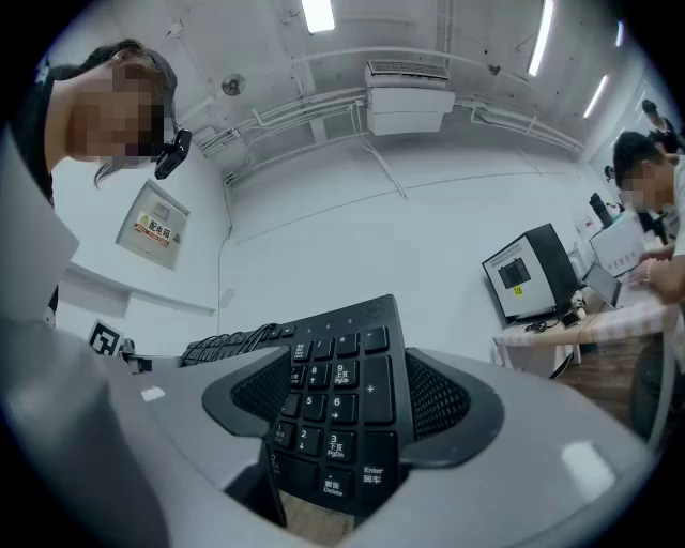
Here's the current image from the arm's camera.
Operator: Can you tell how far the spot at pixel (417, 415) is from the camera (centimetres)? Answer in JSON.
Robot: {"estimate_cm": 6.4}
